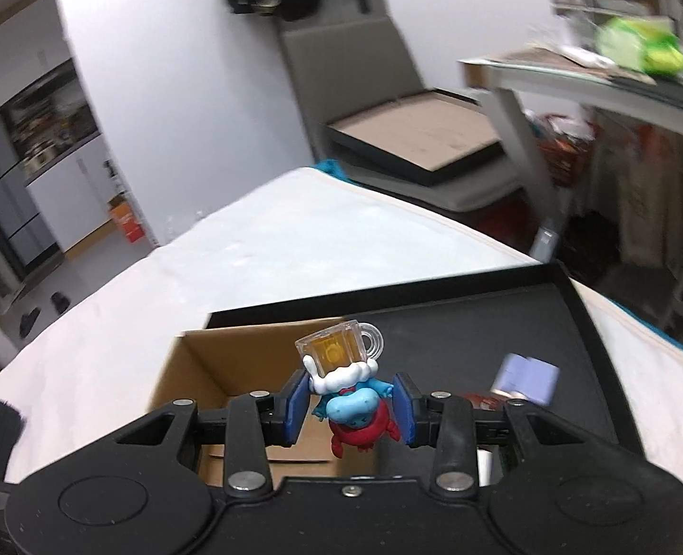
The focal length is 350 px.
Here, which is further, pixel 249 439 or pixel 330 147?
pixel 330 147

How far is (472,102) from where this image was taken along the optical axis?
82.8cm

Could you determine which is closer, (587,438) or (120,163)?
(587,438)

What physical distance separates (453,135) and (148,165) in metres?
1.24

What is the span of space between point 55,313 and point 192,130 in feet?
4.45

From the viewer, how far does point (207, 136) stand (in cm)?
140.2

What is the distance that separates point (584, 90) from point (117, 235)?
8.595ft

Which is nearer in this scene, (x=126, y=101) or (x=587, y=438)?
(x=587, y=438)

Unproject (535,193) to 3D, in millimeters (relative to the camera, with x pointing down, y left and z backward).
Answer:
(-149, -333, -534)

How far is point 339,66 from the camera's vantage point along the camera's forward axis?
2.587ft

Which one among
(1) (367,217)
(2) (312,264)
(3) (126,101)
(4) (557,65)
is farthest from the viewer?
(3) (126,101)

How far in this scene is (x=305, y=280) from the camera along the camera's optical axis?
46.0 cm

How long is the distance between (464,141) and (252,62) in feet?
3.80

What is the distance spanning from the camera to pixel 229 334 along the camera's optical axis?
26.9cm

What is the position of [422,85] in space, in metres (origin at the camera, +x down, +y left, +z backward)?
(-0.565, -0.231, -0.914)

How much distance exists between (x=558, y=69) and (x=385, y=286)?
29.6 centimetres

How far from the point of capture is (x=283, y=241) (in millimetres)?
552

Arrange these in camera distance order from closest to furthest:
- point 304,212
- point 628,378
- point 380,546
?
1. point 380,546
2. point 628,378
3. point 304,212

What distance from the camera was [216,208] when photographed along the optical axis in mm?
1555

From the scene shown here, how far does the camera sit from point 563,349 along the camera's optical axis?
0.921 ft

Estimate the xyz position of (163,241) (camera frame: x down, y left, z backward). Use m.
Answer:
(-0.171, 0.812, -1.474)

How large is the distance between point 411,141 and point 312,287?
17.75 inches

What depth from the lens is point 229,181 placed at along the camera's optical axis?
1544 millimetres
